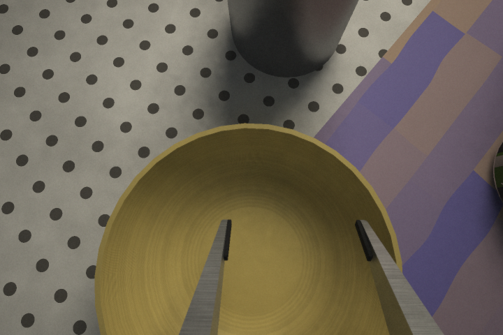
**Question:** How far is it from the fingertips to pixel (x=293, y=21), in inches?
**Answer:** 4.4

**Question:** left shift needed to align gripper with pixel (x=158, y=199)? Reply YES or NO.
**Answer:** YES.

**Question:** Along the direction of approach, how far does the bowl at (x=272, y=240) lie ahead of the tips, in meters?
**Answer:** 0.017

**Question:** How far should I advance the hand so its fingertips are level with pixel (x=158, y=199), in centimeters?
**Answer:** 2.2

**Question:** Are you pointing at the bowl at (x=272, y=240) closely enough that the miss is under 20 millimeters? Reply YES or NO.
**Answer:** NO.

